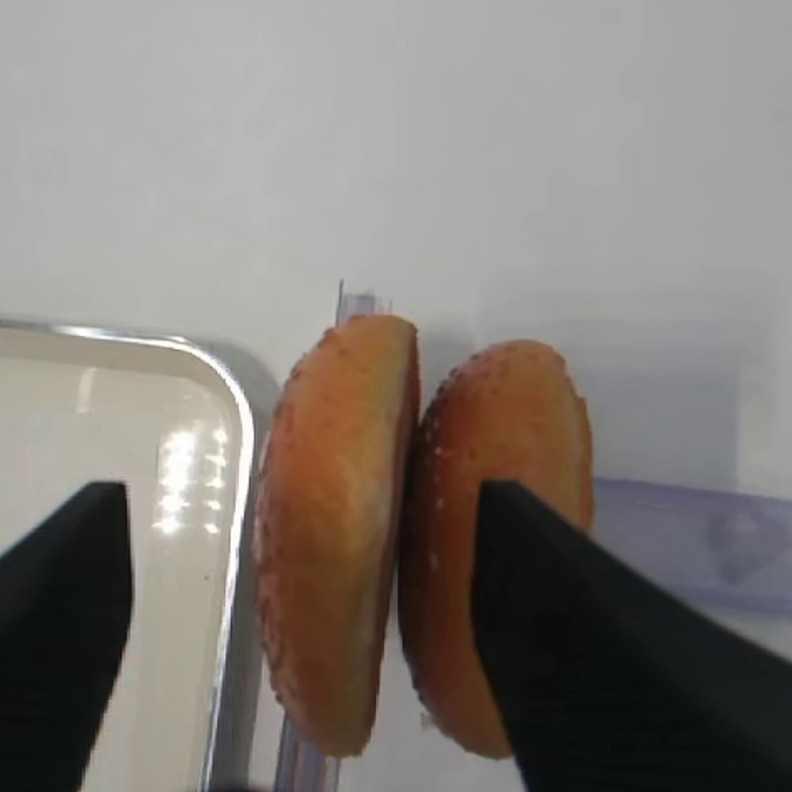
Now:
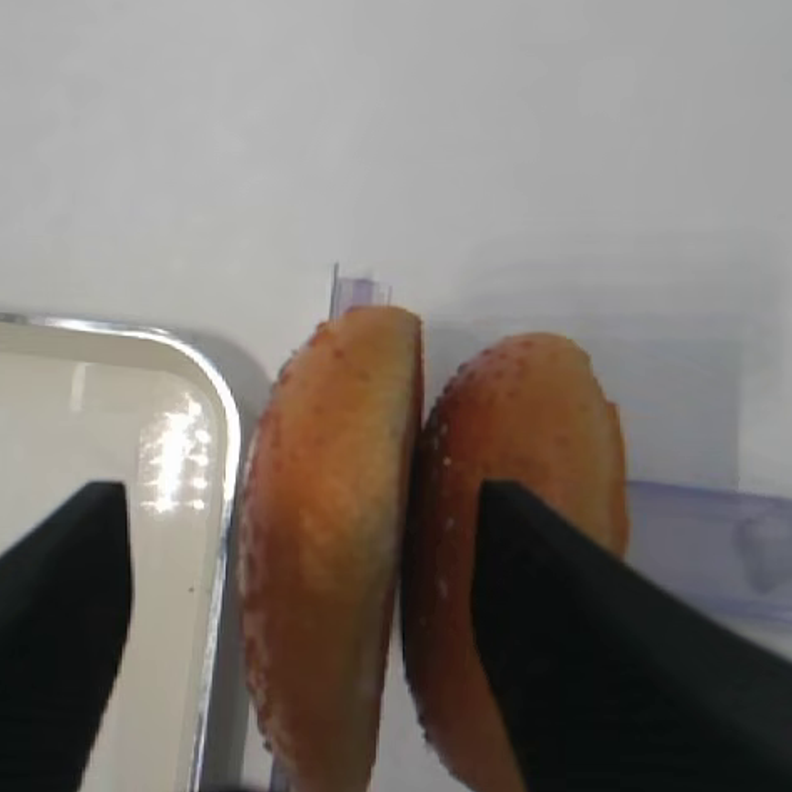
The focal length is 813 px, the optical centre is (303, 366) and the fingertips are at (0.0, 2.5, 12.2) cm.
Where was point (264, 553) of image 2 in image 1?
[279, 522]
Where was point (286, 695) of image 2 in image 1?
[296, 645]
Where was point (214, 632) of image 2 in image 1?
[228, 612]
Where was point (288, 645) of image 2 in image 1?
[298, 599]
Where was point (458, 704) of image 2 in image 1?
[447, 664]
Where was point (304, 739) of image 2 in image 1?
[312, 684]
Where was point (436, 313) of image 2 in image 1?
[433, 326]
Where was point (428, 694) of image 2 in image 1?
[421, 659]
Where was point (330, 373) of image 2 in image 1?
[335, 368]
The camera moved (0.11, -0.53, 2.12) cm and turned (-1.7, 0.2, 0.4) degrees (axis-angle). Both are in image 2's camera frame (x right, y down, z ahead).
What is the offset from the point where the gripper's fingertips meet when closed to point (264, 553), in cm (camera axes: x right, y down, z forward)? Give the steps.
Same point in image 1: (279, 522)
Lens distortion: small
With the camera's turn undone = (279, 522) rotated by (1.7, -0.2, -0.4) degrees = (277, 497)
Shift in y = 497 - 553 = -56 px
Pixels from centre = 497 - 366 = 131 px
Depth = (focal length · move down - pixels from centre · move ahead) / shift = (813 · (-0.53) - 131 · 2.12) / (-56) = (-430.89 - 277.72) / (-56) = -708.61 / (-56) = 12.7 cm
Right of the camera = (x - centre x) · depth / focal length = (264 - 303) · 12.7 / 813 = -0.6 cm
Down from the camera = (y - centre y) · depth / focal length = (553 - 366) · 12.7 / 813 = 2.9 cm
From the fingertips = (right, down, depth) - fingertips = (-0.6, 2.9, 12.7) - (0.0, 2.5, 12.2) = (-0.6, 0.4, 0.5) cm
If I closed now, would that point be between the fingertips? yes
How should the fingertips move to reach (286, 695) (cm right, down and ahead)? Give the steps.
Same point in image 1: (296, 645)
Lens distortion: small
With the camera's turn undone = (296, 645) rotated by (1.7, -0.2, -0.4) degrees = (295, 618)
Shift in y = 618 - 695 = -77 px
Pixels from centre = 618 - 366 = 252 px
Depth = (focal length · move down - pixels from centre · move ahead) / shift = (813 · (-0.53) - 252 · 2.12) / (-77) = (-430.89 - 534.24) / (-77) = -965.13 / (-77) = 12.5 cm
Right of the camera = (x - centre x) · depth / focal length = (286 - 303) · 12.5 / 813 = -0.3 cm
Down from the camera = (y - centre y) · depth / focal length = (695 - 366) · 12.5 / 813 = 5.1 cm
From the fingertips = (right, down, depth) - fingertips = (-0.3, 5.1, 12.5) - (0.0, 2.5, 12.2) = (-0.3, 2.6, 0.3) cm
If I closed now, would that point be between the fingertips? no
